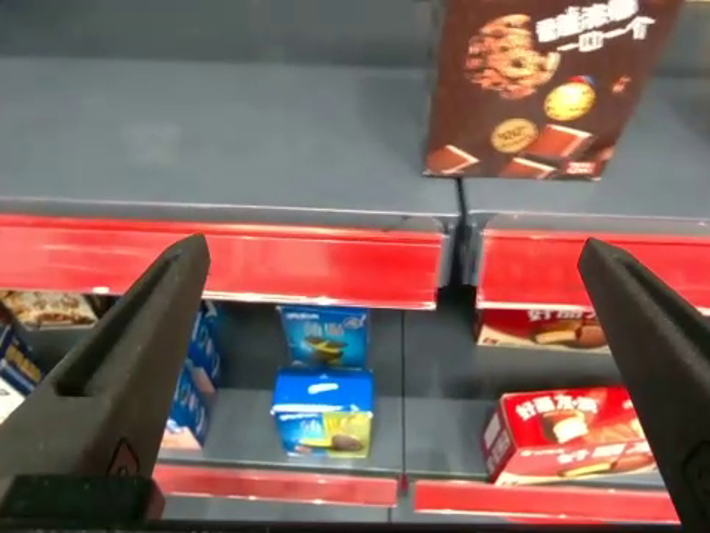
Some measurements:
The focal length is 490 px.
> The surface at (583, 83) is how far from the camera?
about 20.6cm
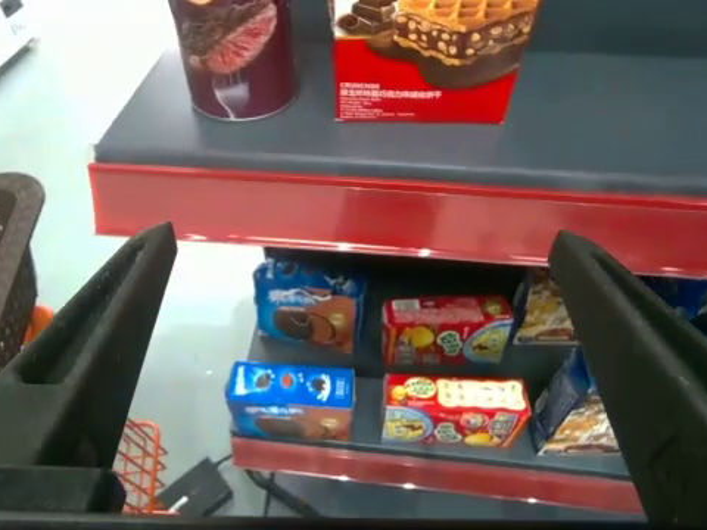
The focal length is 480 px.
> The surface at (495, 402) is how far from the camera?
about 51.3cm
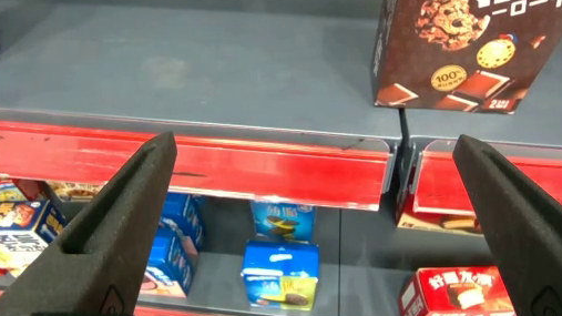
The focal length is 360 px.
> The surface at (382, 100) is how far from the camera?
about 23.3cm
